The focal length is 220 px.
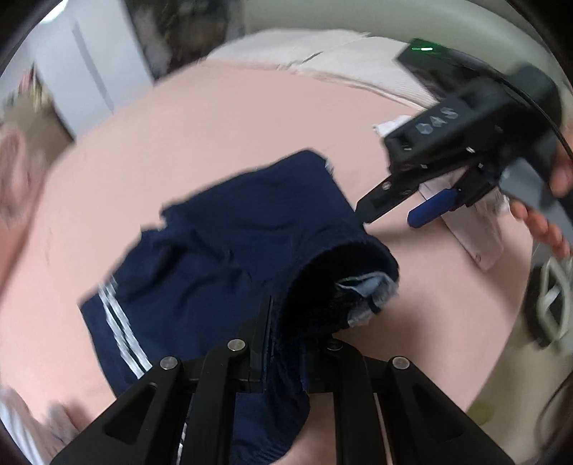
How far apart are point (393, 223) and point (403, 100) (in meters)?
0.321

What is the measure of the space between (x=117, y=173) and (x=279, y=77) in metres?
0.462

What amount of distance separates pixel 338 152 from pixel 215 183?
0.165m

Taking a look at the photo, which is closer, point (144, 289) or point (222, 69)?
point (144, 289)

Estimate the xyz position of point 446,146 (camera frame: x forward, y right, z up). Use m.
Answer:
(0.074, 0.078, 0.046)

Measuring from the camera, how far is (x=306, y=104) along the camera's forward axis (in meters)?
0.346

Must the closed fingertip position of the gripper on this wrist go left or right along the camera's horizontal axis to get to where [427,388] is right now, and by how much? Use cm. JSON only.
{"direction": "right", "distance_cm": 4.4}

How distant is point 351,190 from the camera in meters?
0.225

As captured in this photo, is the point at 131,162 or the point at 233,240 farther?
the point at 131,162

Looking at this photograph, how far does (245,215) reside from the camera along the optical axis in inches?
7.99

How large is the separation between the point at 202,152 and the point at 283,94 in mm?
225

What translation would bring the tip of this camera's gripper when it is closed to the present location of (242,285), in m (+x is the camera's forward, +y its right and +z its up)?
(0.040, -0.032, 0.000)

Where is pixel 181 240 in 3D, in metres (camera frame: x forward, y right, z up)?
(0.192, -0.096, 0.003)

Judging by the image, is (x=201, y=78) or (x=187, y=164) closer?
(x=187, y=164)

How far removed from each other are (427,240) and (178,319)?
0.242m

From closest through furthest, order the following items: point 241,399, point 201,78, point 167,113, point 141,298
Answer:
1. point 241,399
2. point 141,298
3. point 167,113
4. point 201,78

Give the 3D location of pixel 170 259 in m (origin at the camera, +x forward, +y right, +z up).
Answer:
(0.194, -0.111, -0.016)

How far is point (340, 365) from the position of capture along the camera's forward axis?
63 millimetres

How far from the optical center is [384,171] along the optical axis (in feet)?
0.770

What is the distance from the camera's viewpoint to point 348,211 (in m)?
0.191

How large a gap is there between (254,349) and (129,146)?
0.573m

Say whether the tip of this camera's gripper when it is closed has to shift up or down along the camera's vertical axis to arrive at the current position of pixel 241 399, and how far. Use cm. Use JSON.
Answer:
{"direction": "down", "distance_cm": 7.3}

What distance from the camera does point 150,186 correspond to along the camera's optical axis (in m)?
0.292

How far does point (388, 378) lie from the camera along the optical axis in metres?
0.057

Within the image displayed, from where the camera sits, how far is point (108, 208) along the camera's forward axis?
29.2 cm

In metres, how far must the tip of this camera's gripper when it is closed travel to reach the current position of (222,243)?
0.087

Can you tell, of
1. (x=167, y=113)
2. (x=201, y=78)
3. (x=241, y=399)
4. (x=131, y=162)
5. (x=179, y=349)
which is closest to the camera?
(x=241, y=399)
